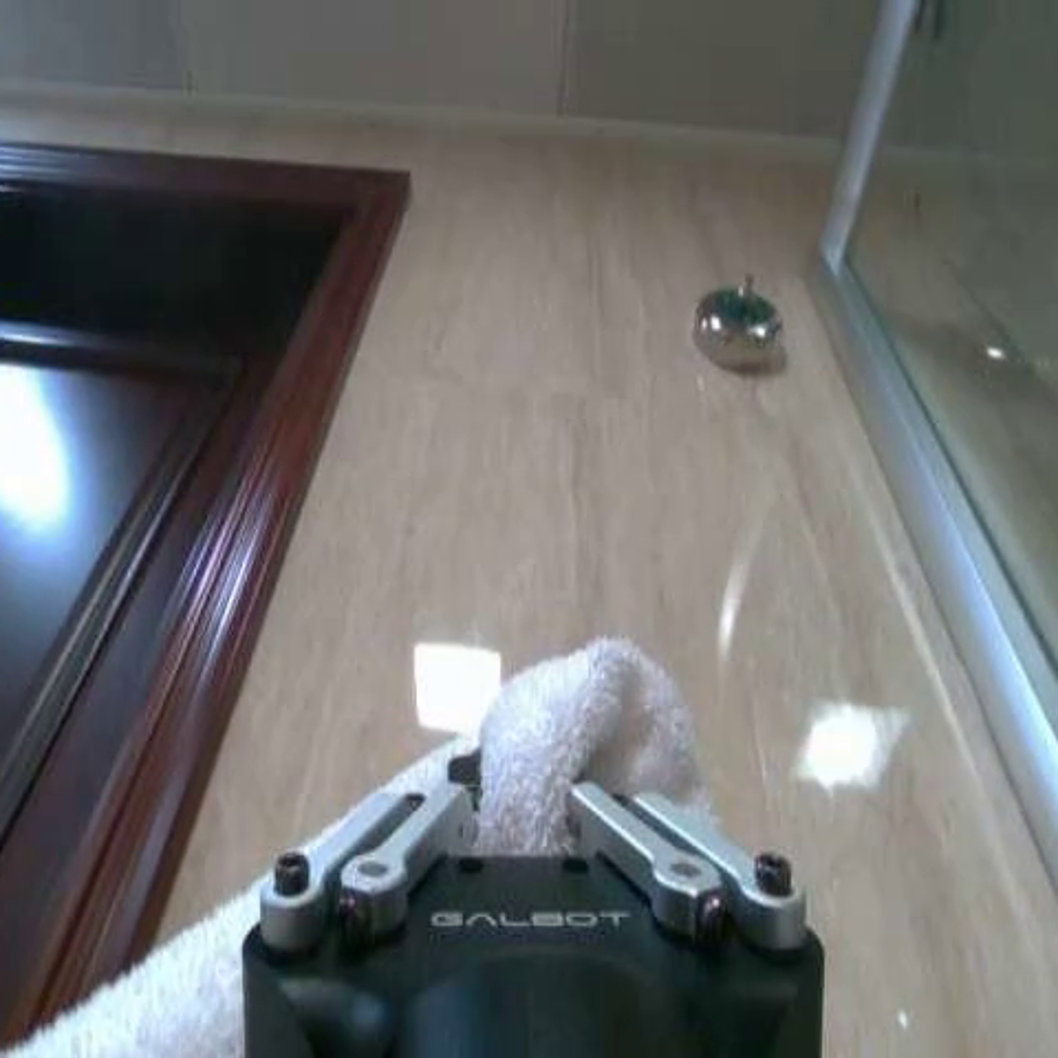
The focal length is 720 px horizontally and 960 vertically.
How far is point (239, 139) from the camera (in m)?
1.046
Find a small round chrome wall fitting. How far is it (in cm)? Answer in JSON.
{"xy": [737, 325], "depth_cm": 72.4}
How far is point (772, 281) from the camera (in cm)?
82.6
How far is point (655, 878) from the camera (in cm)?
13.2
